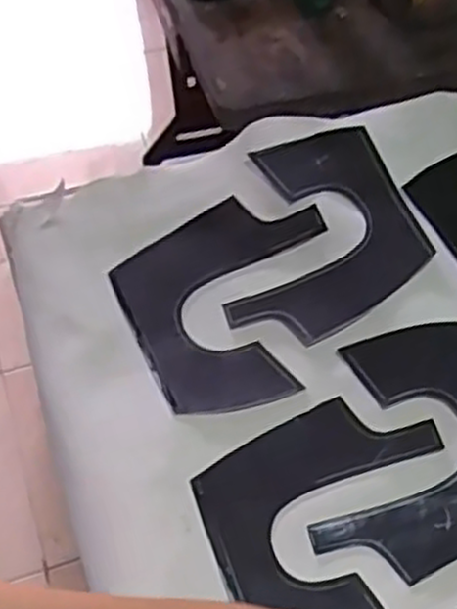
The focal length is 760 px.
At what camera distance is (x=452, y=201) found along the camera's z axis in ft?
2.22

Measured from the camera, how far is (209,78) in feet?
2.77

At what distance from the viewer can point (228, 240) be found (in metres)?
0.68

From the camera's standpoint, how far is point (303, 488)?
1.778 ft

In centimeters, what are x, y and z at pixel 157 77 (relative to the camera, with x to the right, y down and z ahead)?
(-15.7, -52.6, 200.8)

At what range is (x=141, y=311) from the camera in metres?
0.65

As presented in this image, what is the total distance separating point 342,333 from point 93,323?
0.653 feet

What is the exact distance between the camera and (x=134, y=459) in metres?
0.55

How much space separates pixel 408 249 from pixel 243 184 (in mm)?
164

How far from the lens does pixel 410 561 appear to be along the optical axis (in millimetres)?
502

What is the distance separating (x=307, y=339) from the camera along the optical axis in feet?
2.00

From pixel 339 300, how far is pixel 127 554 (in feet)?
0.85

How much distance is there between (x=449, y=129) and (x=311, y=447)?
0.34 meters

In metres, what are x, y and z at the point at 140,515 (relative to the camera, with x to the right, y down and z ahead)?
(-0.062, 0.148, 0.528)

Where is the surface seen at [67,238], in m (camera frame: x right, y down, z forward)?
(-0.133, -0.050, 0.694)

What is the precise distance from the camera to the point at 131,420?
22.51 inches

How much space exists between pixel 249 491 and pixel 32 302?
238 millimetres

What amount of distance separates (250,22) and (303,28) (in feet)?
0.18
